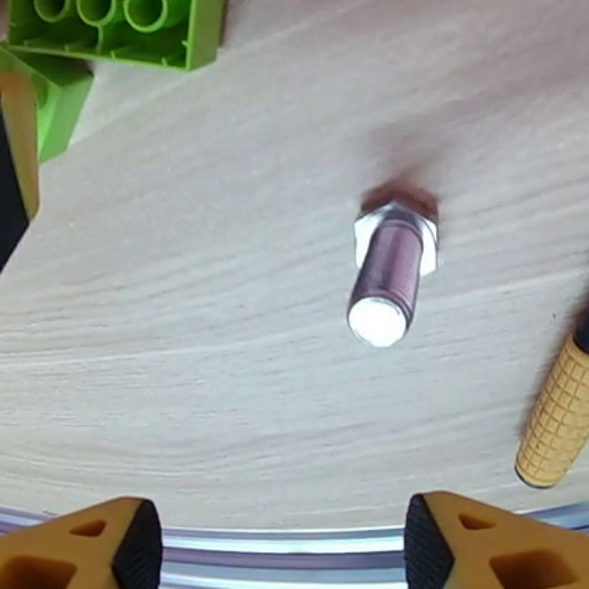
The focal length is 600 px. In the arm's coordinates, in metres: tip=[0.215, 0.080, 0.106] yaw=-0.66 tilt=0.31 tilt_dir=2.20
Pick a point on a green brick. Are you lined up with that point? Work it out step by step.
Green brick: pixel (62, 80)
Going straight down, the gripper lands at: (380, 270)
Error right in the image ≈ -0.095 m
Error up in the image ≈ 0.058 m
Image right, in the arm's axes = (cos(yaw), sin(yaw)) = (cos(-0.66), sin(-0.66)) = (0.790, -0.613)
Image up, in the arm's axes = (-sin(yaw), cos(yaw)) = (0.613, 0.790)
Move = error right × image right + error up × image up = -0.095 × (0.790, -0.613) + 0.058 × (0.613, 0.790) = (-0.039, 0.104) m
Target = tip + move = (0.215, 0.080) + (-0.039, 0.104) = (0.176, 0.184) m
Length of the move = √((-0.039)² + 0.104²) = 0.111 m
Lined up (within 0.02 m)? 0.111 ≥ 0.02, so no
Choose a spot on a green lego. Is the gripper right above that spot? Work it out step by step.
Green lego: pixel (147, 7)
Going straight down, the gripper lands at: (380, 270)
Error right in the image ≈ -0.061 m
Error up in the image ≈ 0.078 m
Image right, in the arm's axes = (cos(yaw), sin(yaw)) = (cos(-0.66), sin(-0.66)) = (0.790, -0.613)
Image up, in the arm's axes = (-sin(yaw), cos(yaw)) = (0.613, 0.790)
Move = error right × image right + error up × image up = -0.061 × (0.790, -0.613) + 0.078 × (0.613, 0.790) = (0.000, 0.099) m
Target = tip + move = (0.215, 0.080) + (0.000, 0.099) = (0.215, 0.179) m
Length of the move = √(0.000² + 0.099²) = 0.099 m
Lined up (within 0.02 m)? 0.099 ≥ 0.02, so no
